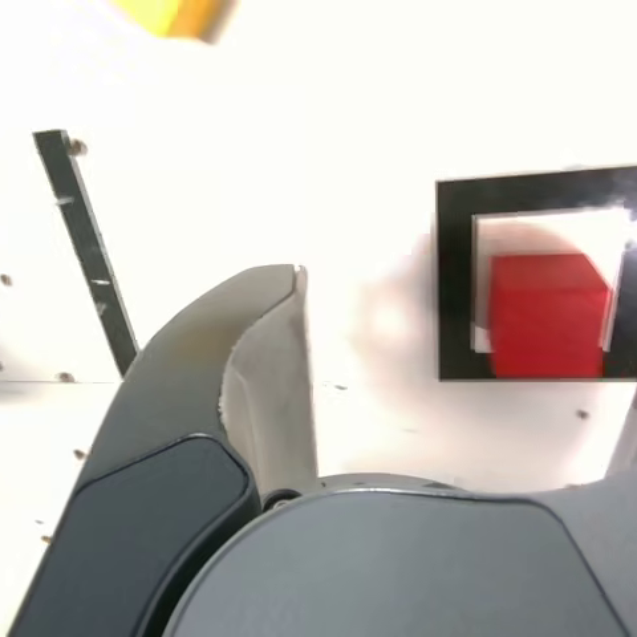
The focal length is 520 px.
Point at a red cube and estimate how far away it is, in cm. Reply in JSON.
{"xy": [548, 299], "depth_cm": 20.0}
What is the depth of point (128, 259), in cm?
27.7
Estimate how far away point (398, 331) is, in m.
0.266
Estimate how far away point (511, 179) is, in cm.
22.0
